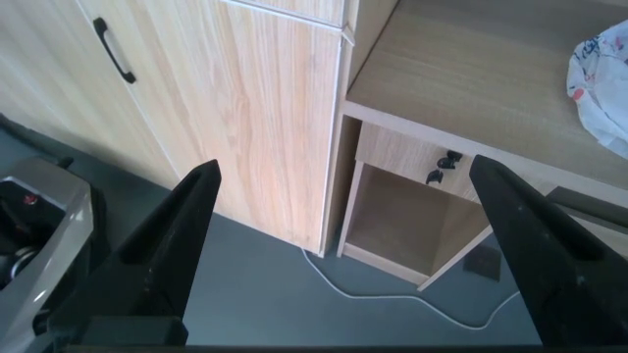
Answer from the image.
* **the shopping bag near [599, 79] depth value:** 17.4 inches
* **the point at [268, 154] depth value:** 25.0 inches
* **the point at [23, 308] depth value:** 30.3 inches
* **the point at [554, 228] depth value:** 3.6 inches
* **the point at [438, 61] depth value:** 20.3 inches
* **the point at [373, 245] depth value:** 37.7 inches
